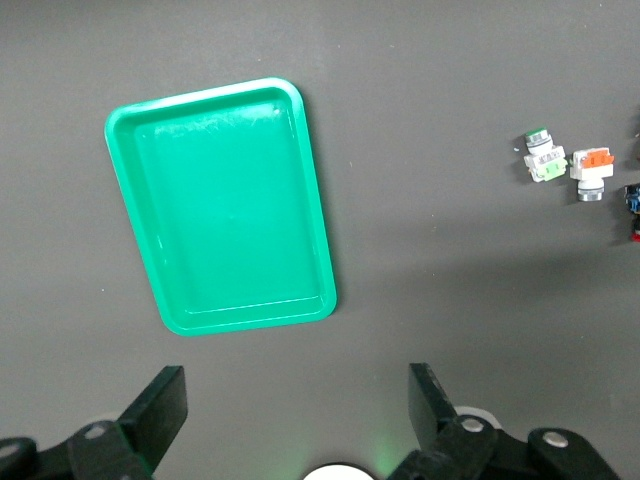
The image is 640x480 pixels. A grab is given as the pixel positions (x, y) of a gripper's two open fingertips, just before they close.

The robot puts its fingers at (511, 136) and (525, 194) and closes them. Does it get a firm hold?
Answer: No

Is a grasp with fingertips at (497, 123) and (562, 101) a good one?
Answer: No

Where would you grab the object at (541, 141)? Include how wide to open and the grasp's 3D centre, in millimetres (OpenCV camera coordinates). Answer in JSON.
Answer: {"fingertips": [[536, 122], [539, 185]], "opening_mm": 82, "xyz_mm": [276, -115, 495]}

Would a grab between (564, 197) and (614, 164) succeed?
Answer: Yes

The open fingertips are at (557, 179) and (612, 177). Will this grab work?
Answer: Yes

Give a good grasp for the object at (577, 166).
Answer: [[554, 183], [617, 173]]

